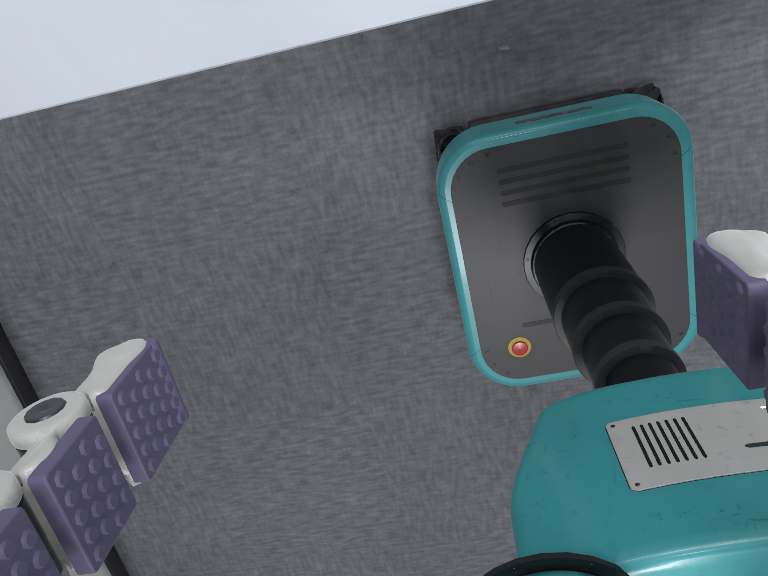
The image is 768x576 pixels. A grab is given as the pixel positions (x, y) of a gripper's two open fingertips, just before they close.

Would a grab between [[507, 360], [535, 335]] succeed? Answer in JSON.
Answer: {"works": true}

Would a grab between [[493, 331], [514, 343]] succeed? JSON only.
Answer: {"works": false, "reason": "finger_hits_object"}

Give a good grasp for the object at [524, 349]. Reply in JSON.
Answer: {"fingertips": [[506, 350], [533, 343]]}

